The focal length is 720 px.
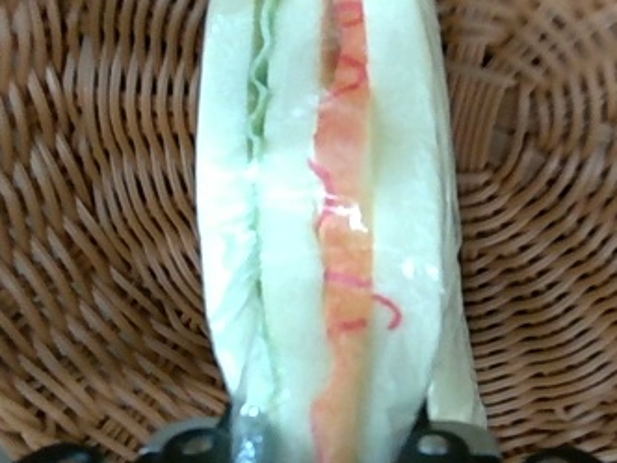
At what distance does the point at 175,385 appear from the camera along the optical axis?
0.235 metres

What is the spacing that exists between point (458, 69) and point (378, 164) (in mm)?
66

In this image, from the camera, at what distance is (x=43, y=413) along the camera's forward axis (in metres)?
0.216

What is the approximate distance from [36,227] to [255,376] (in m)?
0.112

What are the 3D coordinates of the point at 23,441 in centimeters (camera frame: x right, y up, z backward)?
(-7.7, -5.7, -21.4)

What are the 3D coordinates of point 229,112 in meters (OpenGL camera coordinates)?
(-0.015, 0.024, -0.144)

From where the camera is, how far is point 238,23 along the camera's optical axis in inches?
5.85

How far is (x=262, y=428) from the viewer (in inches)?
5.08

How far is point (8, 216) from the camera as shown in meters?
0.211

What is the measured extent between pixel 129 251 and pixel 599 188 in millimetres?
142

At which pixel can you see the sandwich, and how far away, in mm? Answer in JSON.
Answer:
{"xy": [335, 263], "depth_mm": 130}

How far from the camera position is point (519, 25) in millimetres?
180

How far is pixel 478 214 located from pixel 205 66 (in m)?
0.094

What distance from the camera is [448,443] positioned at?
12.0 centimetres

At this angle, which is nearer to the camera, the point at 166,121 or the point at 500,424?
the point at 166,121

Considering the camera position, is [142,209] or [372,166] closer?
[372,166]

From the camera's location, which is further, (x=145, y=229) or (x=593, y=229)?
(x=145, y=229)

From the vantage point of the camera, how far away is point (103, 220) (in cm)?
22.8
